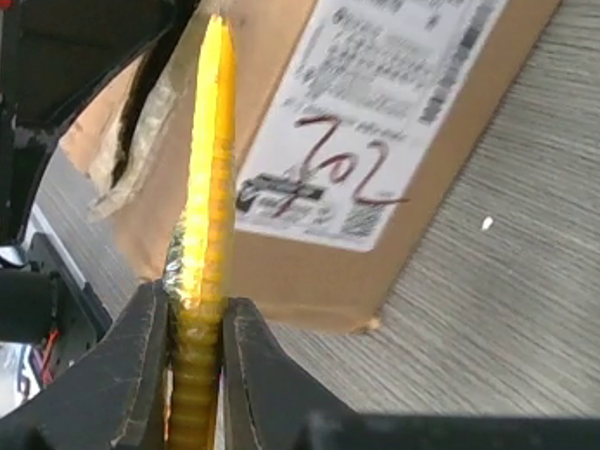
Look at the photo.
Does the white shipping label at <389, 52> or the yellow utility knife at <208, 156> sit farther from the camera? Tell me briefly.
That's the white shipping label.
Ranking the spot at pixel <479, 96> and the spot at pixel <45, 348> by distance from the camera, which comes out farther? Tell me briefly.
Farther: the spot at pixel <45, 348>
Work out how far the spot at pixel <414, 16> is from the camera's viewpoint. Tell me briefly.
The depth is 22.4 cm.
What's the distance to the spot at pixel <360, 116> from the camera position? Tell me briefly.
Close to 23.4 cm.
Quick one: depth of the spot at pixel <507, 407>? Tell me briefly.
The camera is 25.0 cm from the spot at pixel <507, 407>.
